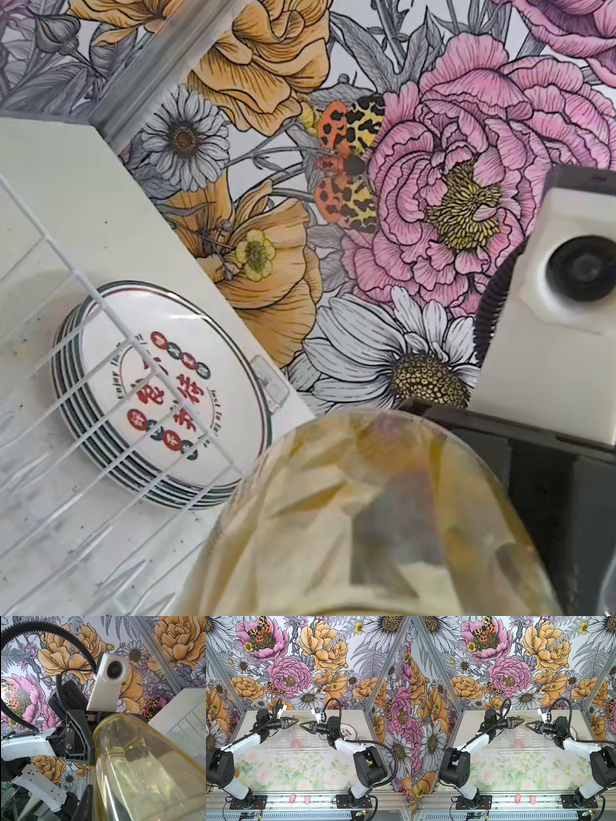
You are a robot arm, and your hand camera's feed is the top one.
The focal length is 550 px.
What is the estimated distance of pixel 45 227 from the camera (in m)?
0.55

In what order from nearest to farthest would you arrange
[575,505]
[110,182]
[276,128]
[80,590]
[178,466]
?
1. [575,505]
2. [80,590]
3. [178,466]
4. [110,182]
5. [276,128]

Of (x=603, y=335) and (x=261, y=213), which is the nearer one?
(x=603, y=335)

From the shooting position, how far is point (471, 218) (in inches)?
26.83

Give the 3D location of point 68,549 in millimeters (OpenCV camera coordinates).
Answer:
(-157, 152, 379)

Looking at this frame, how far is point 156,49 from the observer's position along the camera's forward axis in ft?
2.40

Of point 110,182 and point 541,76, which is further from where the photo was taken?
point 110,182

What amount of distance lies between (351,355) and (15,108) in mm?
472

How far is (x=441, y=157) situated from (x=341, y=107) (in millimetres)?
136

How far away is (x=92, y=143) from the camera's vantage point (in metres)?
0.71

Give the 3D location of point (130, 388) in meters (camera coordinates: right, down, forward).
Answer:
(-0.140, 0.063, 0.466)

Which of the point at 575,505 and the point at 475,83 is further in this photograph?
the point at 475,83

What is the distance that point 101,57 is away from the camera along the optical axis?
2.271 feet

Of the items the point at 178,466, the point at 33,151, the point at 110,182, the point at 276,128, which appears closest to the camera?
the point at 178,466

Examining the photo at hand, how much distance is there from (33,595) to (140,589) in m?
0.07

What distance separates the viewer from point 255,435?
534 mm

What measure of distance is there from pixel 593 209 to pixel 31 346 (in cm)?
43.2

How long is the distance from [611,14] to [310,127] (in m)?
0.36

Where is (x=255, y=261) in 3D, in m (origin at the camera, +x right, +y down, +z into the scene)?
(-0.068, -0.057, 0.783)

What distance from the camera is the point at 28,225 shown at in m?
0.54

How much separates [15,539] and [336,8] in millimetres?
605

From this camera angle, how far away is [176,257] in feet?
2.30

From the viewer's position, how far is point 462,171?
2.208ft
